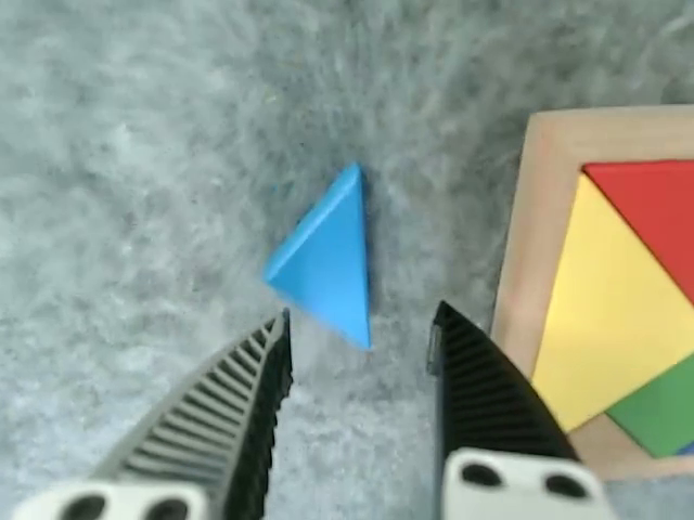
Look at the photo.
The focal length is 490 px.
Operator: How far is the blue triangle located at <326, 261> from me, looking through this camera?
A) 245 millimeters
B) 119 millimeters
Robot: B
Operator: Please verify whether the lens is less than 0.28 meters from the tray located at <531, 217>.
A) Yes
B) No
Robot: A
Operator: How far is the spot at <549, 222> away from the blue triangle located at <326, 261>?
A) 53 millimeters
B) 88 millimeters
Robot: A
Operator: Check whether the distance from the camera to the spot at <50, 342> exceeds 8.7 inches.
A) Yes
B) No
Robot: B
